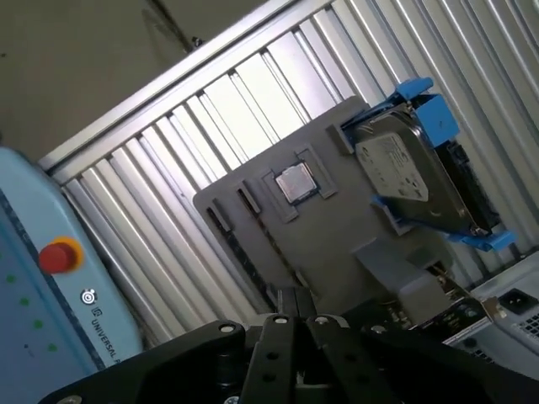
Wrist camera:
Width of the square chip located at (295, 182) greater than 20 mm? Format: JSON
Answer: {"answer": true}
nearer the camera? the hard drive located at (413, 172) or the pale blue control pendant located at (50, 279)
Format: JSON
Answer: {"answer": "hard drive"}
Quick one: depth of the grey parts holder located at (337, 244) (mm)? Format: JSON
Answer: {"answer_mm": 358}
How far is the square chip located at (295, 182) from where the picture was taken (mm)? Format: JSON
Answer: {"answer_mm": 339}
